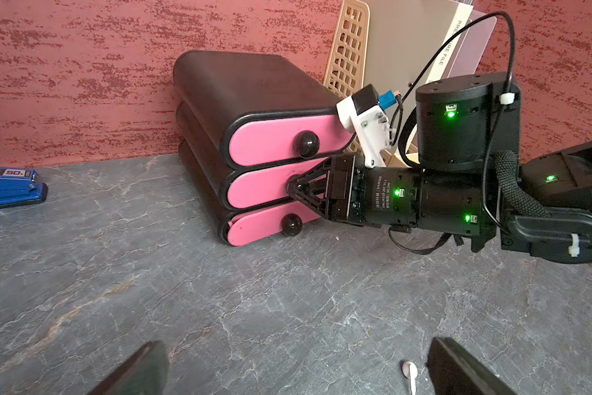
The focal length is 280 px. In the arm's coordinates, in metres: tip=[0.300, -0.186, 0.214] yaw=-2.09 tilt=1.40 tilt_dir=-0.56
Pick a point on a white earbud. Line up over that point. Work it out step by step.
White earbud: at (410, 368)
Going straight down, the gripper lands: below the picture
Offset right in the picture ≈ 0.166 m
Offset up in the picture ≈ 0.090 m
Picture right, in the arm's axes = (cos(yaw), sin(yaw)) = (cos(-2.09), sin(-2.09)) = (-0.496, -0.868)
Picture up, in the arm's axes = (-sin(yaw), cos(yaw)) = (0.868, -0.496)
Move = offset right × picture right + offset up × picture up = 0.166 × (-0.496, -0.868) + 0.090 × (0.868, -0.496) = (-0.004, -0.189) m
Target = tip + move = (0.300, -0.186) + (-0.004, -0.189) = (0.296, -0.375) m
Distance to move = √((-0.004)² + (-0.189)²) = 0.189 m
Lined up before the move (within 0.02 m)? 0.189 ≥ 0.02, so no
